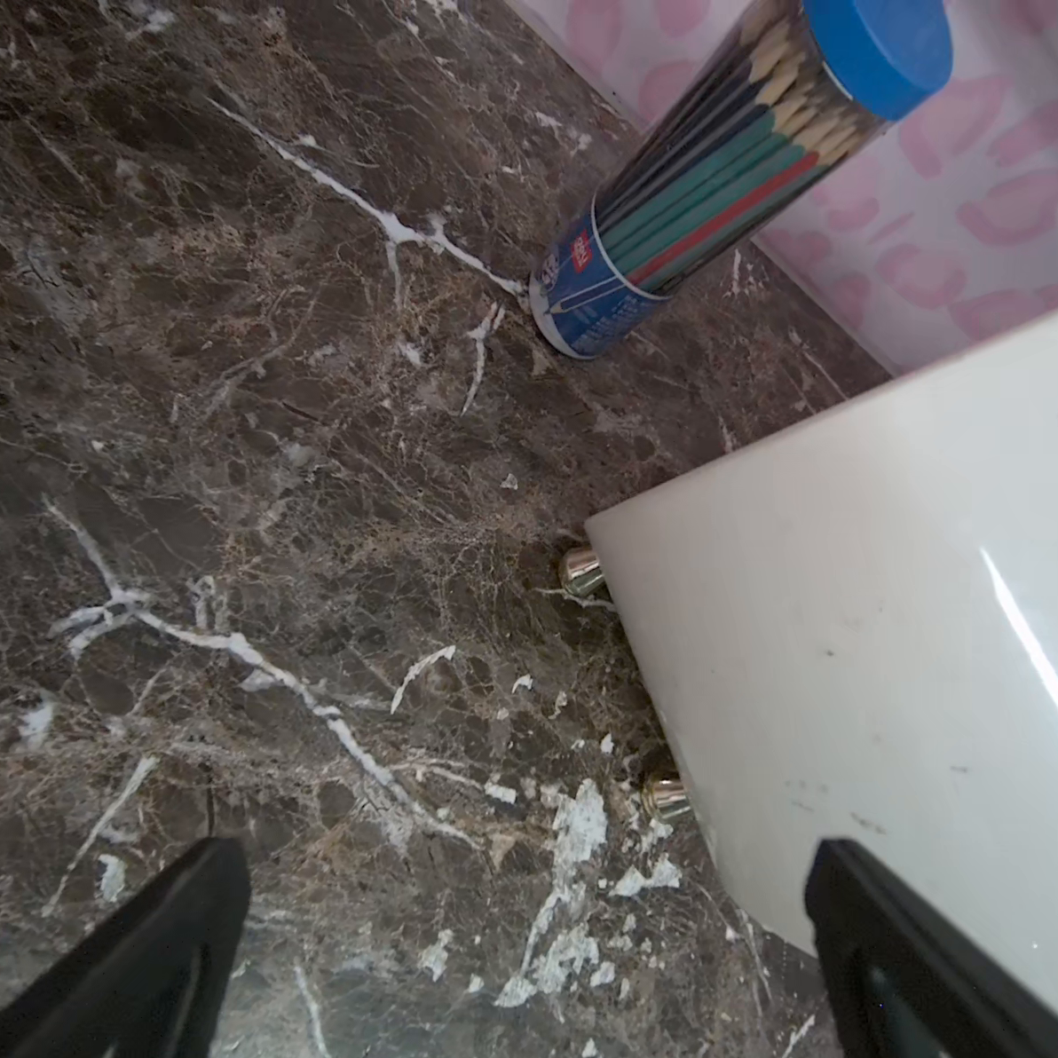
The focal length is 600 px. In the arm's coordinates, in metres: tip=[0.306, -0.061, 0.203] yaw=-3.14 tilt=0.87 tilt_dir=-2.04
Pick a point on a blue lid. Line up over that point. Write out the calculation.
Blue lid: at (886, 42)
Where the gripper would land: (313, 771)
Error right in the picture ≈ 0.121 m
Error up in the picture ≈ 0.217 m
Picture right, in the arm's axes = (cos(yaw), sin(yaw)) = (cos(-3.14), sin(-3.14)) = (-1.000, -0.002)
Picture up, in the arm's axes = (-sin(yaw), cos(yaw)) = (0.002, -1.000)
Move = error right × picture right + error up × picture up = 0.121 × (-1.000, -0.002) + 0.217 × (0.002, -1.000) = (-0.121, -0.217) m
Goal = tip + move = (0.306, -0.061) + (-0.121, -0.217) = (0.185, -0.278) m
Length of the move = √((-0.121)² + (-0.217)²) = 0.248 m
Lined up already (within 0.02 m)? 0.248 ≥ 0.02, so no
